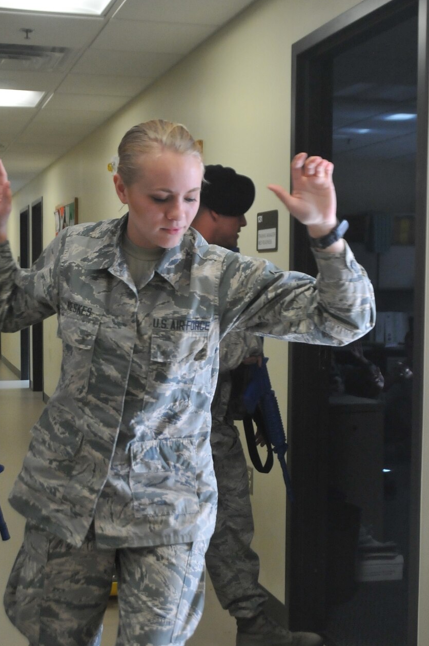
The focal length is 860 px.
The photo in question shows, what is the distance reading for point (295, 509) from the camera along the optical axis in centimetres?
344

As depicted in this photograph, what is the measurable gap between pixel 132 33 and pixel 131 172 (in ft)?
9.68

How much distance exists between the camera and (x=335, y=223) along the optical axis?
5.58 ft

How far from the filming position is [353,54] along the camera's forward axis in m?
4.03

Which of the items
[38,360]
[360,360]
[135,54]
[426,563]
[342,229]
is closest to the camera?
[342,229]

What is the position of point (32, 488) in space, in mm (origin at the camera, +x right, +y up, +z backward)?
(-397, -361, -1855)

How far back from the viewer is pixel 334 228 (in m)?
1.70

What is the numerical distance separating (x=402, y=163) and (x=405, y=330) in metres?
0.84

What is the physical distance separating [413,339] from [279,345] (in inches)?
33.7

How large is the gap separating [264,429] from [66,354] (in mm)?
1343

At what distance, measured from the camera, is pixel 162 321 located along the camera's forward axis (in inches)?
70.8

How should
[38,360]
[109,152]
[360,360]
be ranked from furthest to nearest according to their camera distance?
[38,360] > [109,152] > [360,360]

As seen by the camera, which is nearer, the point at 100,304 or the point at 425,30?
the point at 100,304

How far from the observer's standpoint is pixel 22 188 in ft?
38.7

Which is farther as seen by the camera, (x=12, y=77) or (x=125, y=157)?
(x=12, y=77)

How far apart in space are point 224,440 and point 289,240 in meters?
0.93

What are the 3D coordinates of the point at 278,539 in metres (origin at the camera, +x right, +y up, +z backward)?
(0.27, -0.91, -3.61)

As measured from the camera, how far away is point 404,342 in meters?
4.03

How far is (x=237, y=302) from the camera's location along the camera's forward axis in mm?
1847

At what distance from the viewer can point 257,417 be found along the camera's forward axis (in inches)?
121

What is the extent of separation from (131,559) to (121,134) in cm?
492

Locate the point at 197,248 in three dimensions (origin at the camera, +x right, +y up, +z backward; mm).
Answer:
(-37, 163, -1889)

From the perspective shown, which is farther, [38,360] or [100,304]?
[38,360]
